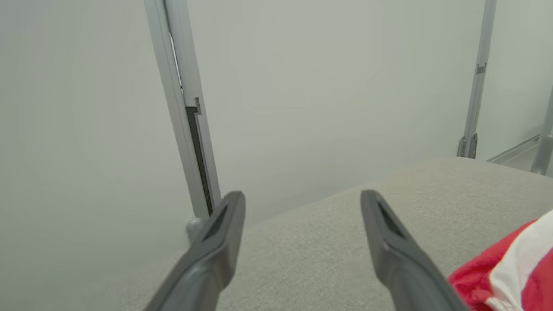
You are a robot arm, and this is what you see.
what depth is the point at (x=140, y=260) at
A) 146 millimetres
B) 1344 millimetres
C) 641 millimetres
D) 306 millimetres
C)

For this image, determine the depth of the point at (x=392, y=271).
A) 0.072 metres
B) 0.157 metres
A)

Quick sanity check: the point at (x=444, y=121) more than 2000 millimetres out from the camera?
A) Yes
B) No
B)

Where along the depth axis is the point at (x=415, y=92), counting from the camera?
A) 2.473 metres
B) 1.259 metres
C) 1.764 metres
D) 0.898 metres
D)

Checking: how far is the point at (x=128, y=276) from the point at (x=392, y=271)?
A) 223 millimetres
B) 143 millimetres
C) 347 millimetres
C)

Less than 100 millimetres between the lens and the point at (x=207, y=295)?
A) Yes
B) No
A)

